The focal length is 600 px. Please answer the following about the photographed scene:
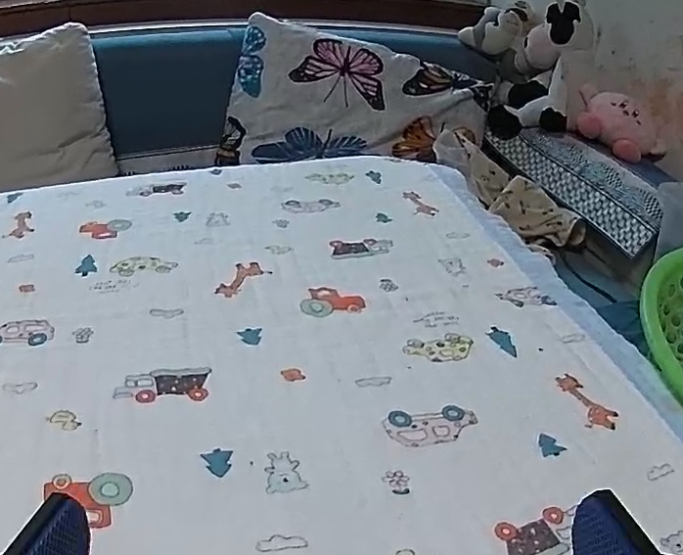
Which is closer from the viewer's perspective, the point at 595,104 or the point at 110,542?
the point at 110,542

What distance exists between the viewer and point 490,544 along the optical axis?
0.256m

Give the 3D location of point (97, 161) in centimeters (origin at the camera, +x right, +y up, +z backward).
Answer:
(-48.1, 23.6, -111.5)

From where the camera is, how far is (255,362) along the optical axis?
1.168ft

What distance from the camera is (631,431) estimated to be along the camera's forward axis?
329 mm

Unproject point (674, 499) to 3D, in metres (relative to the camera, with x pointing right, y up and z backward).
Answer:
(0.188, -0.120, -0.284)

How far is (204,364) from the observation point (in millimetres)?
351

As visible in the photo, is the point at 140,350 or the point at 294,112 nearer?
the point at 140,350

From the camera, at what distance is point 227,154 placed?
123.4 centimetres

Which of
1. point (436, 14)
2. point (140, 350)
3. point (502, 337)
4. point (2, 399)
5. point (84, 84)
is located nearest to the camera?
point (2, 399)

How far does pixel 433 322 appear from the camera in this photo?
41.0cm

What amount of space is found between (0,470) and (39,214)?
1.006 ft

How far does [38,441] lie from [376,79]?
113.3cm

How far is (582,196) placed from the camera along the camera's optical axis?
1183 mm

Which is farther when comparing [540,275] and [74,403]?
[540,275]

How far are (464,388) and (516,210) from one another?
90.1cm

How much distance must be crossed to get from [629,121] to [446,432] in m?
1.129

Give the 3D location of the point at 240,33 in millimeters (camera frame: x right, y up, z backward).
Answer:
(-218, 539, -1240)

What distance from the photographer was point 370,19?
1.613 m

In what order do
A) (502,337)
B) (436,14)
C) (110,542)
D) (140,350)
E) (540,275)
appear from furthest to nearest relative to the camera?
1. (436,14)
2. (540,275)
3. (502,337)
4. (140,350)
5. (110,542)

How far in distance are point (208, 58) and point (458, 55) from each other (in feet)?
2.029

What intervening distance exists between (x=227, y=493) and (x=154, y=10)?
1.464 meters

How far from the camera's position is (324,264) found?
0.466 m
